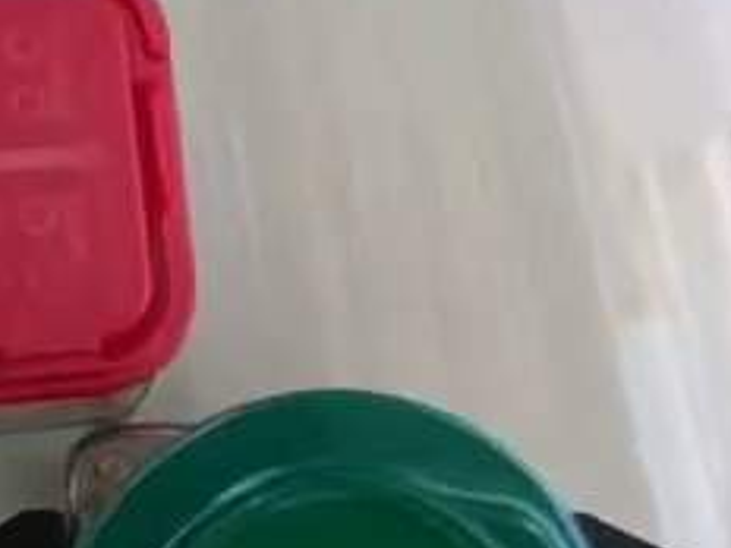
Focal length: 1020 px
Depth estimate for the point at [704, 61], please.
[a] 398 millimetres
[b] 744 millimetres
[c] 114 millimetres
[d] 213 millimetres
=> [a] 398 millimetres
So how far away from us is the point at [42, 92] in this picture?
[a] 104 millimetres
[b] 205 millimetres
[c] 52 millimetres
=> [a] 104 millimetres
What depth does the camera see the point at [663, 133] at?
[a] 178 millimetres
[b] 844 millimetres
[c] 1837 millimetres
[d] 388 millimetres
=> [d] 388 millimetres
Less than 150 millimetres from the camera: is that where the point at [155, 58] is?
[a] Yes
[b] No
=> [a] Yes
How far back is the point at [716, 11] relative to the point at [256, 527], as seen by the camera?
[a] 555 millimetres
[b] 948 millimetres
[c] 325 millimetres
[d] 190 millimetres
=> [c] 325 millimetres
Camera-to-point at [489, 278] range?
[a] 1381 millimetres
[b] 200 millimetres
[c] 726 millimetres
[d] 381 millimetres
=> [b] 200 millimetres
